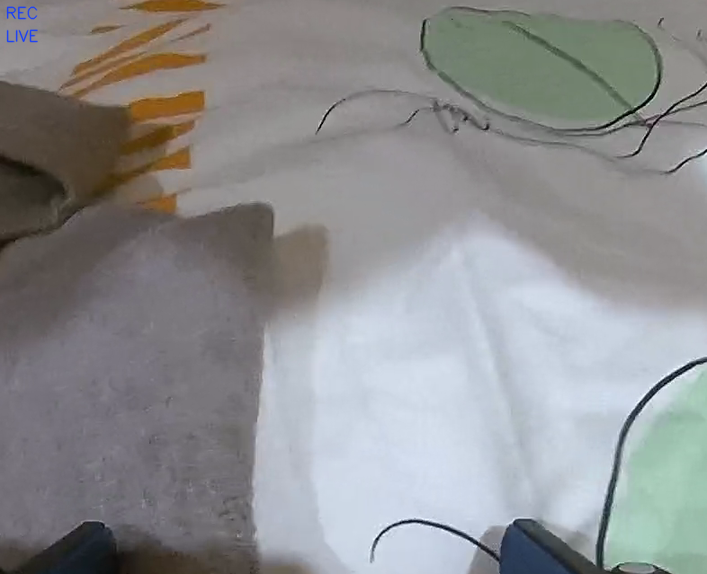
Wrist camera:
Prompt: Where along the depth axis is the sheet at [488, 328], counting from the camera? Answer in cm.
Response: Depth: 17.9 cm.

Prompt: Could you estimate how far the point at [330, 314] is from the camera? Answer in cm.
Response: 19.2 cm or so.

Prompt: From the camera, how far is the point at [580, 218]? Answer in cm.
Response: The camera is 21.9 cm from the point at [580, 218].

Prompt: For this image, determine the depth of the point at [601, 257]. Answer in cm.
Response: Around 20.2 cm.

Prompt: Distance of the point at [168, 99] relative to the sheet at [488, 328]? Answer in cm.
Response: I get 21.7 cm.

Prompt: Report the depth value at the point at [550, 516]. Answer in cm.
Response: Roughly 13.6 cm from the viewpoint.

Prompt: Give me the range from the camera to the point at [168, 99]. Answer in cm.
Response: About 31.8 cm.

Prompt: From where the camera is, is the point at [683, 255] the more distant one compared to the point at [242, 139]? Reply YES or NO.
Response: NO

